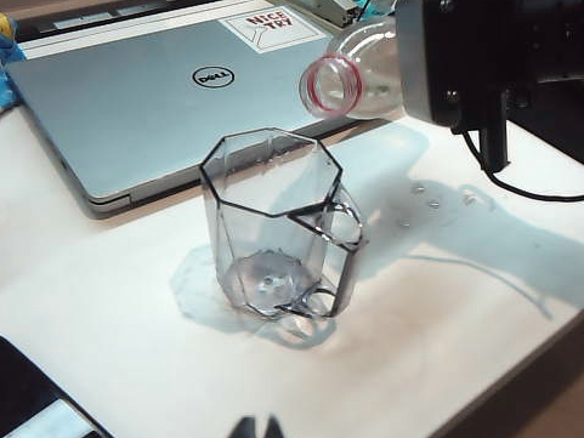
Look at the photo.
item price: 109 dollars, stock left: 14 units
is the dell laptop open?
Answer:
no, its lid is closed.
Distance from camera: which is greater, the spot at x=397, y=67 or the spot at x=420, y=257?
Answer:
the spot at x=420, y=257
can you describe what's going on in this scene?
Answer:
a clear mug with a handle stands on a white table in front of a closed dell laptop. on the right, a black gripper-like device holds a clear bottle tipped on its side, with its open mouth near the mug. a few small clear drops or beads are on the table.
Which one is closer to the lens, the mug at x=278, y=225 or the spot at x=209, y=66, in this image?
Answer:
the mug at x=278, y=225
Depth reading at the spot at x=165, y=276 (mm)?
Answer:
386 mm
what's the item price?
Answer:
the item price is 109 dollars.
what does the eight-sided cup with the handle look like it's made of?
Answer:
clear plastic or glass
